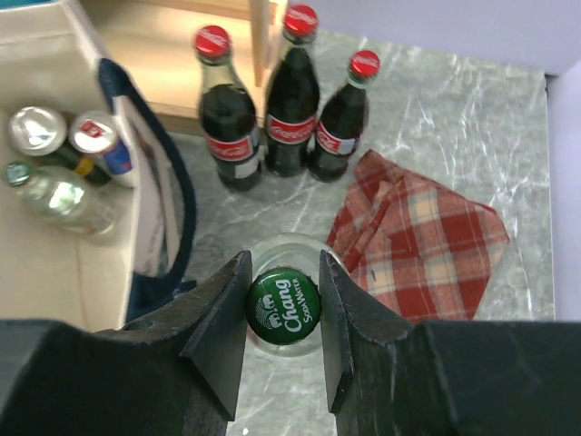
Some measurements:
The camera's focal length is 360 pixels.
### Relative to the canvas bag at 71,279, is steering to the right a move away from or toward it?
away from

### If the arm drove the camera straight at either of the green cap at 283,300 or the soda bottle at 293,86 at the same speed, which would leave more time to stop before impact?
the soda bottle

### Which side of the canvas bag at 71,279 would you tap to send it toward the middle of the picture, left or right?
left

